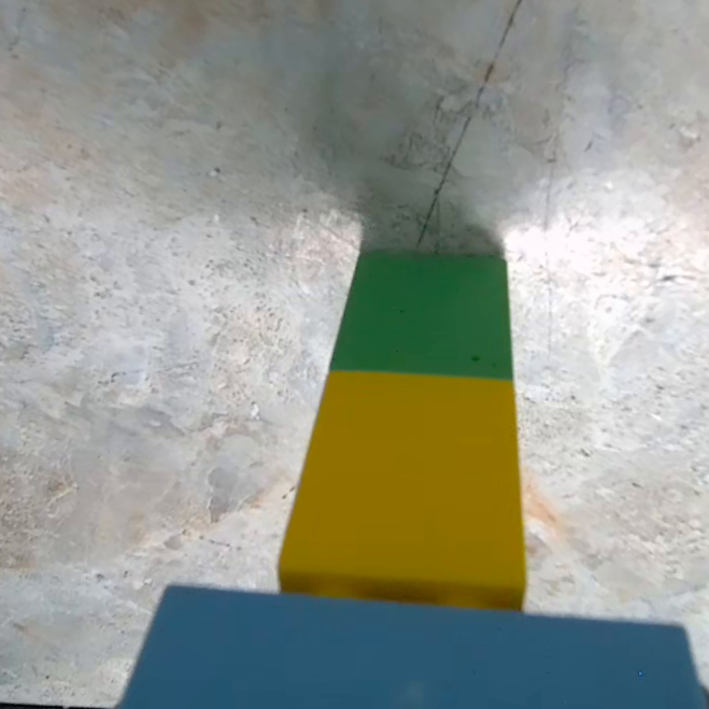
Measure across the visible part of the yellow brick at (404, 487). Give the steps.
True span ≈ 3.0 cm
Edge pixels: (302, 481), (519, 494)
Apparent span = √((519 − 302)² + (494 − 481)²) = 217 px
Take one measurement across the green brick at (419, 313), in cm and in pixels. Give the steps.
True span ≈ 3.0 cm
Edge pixels: (345, 309), (509, 318)
Apparent span = √((509 − 345)² + (318 − 309)²) = 164 px
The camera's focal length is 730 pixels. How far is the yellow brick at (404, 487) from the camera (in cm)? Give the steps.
Distance from the camera = focal length × true span / apparent span = 730 × 3.0 / 217 = 10.1 cm
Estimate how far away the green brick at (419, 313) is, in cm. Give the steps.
Distance from the camera = focal length × true span / apparent span = 730 × 3.0 / 164 = 13.4 cm
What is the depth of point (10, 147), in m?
0.146
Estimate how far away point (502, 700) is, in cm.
7.5
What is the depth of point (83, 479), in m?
0.191
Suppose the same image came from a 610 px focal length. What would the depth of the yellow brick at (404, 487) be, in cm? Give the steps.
Distance from the camera = focal length × true span / apparent span = 610 × 3.0 / 217 = 8.4 cm
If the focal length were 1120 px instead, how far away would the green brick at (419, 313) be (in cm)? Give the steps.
Distance from the camera = focal length × true span / apparent span = 1120 × 3.0 / 164 = 20.5 cm
